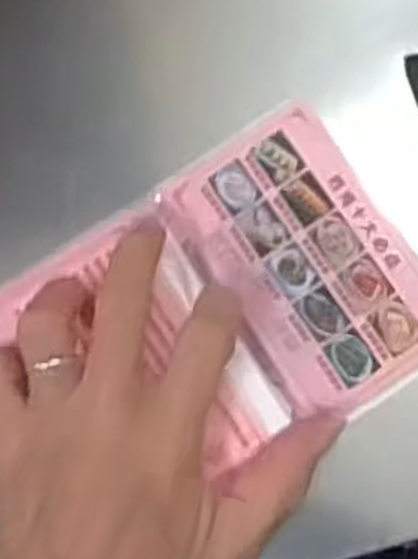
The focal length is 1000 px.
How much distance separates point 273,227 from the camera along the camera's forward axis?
417 millimetres

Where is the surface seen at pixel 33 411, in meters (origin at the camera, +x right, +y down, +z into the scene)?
(-0.061, 0.046, 0.367)

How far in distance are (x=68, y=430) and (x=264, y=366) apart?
3.20 inches

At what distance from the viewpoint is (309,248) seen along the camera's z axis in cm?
41.3

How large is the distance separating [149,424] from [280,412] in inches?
2.43

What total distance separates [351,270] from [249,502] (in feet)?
0.328

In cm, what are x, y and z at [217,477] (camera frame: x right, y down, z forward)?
(0.4, 7.3, 38.6)

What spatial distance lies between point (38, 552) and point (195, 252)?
0.130 metres

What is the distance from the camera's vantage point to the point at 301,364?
1.312 ft

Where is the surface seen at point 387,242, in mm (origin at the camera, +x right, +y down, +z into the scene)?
(73, -15, 406)

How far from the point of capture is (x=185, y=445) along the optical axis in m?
0.360

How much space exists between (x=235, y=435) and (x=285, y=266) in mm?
72

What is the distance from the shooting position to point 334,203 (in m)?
0.412

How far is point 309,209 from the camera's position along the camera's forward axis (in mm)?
414

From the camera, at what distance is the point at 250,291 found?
414 mm

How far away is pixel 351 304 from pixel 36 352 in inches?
4.93

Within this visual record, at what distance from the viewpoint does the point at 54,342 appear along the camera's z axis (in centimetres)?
36.6

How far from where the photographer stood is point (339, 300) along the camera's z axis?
40.7cm
